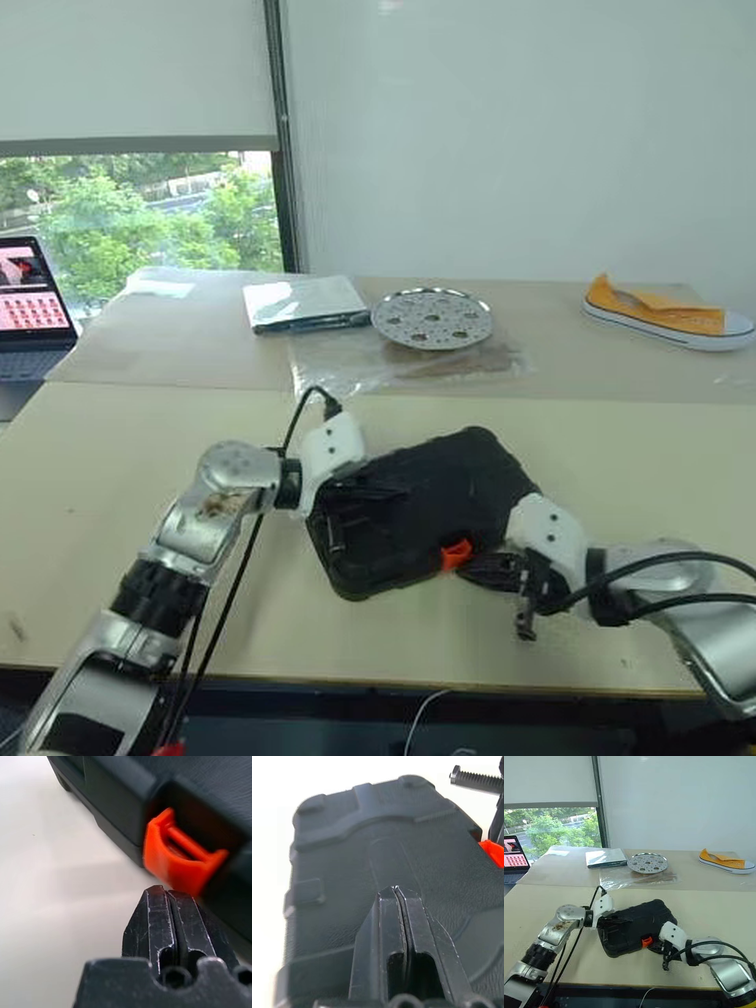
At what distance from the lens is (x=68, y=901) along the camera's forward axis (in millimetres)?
136

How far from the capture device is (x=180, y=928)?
0.217 ft

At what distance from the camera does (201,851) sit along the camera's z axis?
0.09 metres

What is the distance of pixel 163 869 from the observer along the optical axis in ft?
0.30

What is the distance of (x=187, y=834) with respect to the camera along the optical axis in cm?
9.3

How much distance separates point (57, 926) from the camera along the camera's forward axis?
5.10 inches

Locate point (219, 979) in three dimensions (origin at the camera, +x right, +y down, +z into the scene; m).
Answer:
(0.019, 0.020, 0.049)

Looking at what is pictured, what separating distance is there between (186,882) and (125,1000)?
0.170 feet

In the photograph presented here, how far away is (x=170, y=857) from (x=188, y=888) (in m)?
0.01

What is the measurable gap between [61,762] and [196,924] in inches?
4.49

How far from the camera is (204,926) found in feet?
0.22

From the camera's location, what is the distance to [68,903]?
135 mm

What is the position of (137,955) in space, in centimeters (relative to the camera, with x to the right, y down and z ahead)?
(0.3, 1.8, 6.0)

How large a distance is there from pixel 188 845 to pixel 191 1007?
0.06 metres

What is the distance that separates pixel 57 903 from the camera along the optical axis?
0.14m

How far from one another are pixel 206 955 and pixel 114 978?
0.076ft

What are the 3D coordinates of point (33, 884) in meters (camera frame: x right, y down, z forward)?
(-0.051, 0.002, 0.139)

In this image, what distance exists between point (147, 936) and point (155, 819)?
0.05 metres
